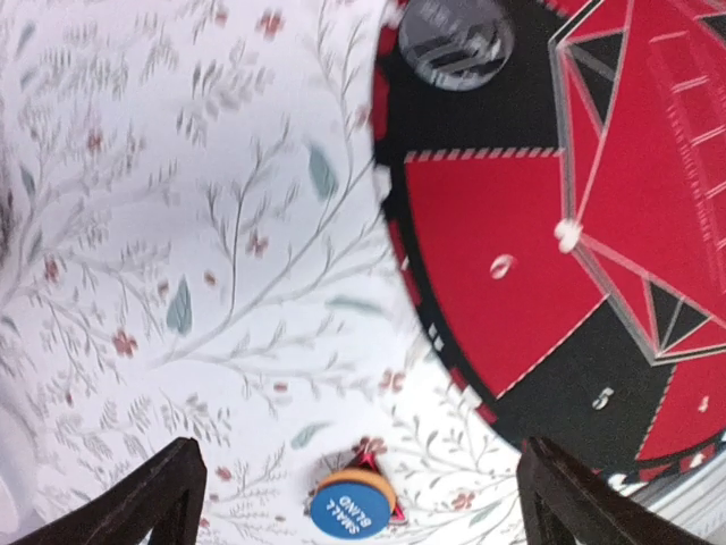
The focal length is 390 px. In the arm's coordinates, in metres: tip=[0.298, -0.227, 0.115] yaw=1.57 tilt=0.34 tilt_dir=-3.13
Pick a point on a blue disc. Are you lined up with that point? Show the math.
Blue disc: pixel (346, 510)
Going straight down, the gripper lands at: (362, 343)
Offset right in the image ≈ -0.010 m
Offset up in the image ≈ -0.102 m
Image right, in the arm's axes = (cos(yaw), sin(yaw)) = (cos(1.57), sin(1.57)) = (0.001, 1.000)
Image up, in the arm's axes = (-sin(yaw), cos(yaw)) = (-1.000, 0.001)
Move = offset right × image right + offset up × image up = -0.010 × (0.001, 1.000) + (-0.102) × (-1.000, 0.001) = (0.102, -0.010) m
New position = tip + move = (0.298, -0.227) + (0.102, -0.010) = (0.400, -0.237) m
Length of the move = √(0.102² + (-0.010)²) = 0.102 m
Lined up (within 0.02 m)? 0.102 ≥ 0.02, so no
